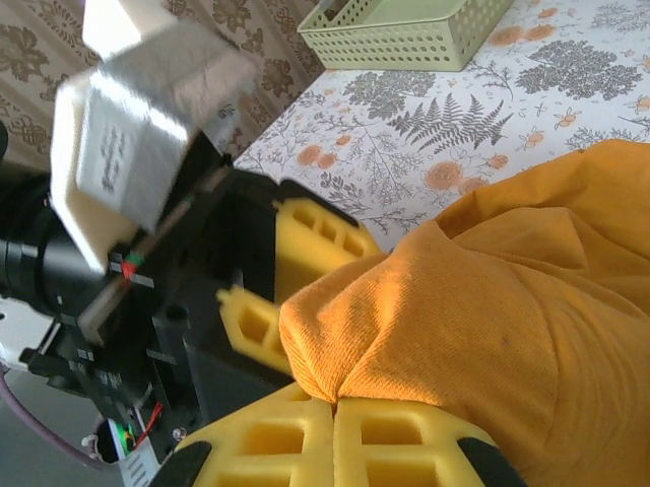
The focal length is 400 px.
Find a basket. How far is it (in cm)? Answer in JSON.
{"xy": [367, 35], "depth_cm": 55.7}
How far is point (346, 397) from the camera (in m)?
0.076
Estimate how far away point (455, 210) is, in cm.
36.7
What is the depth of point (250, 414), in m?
0.072
